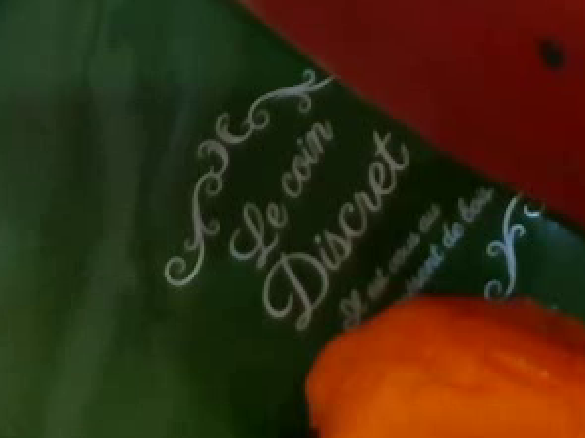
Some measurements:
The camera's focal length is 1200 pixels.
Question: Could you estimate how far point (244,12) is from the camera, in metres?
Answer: approx. 0.220 m

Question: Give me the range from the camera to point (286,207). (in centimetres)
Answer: approx. 22.2 cm

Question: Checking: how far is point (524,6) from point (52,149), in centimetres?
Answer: approx. 10.1 cm

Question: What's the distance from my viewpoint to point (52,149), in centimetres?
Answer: approx. 22.4 cm

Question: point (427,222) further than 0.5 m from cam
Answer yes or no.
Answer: no

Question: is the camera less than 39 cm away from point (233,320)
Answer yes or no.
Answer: yes

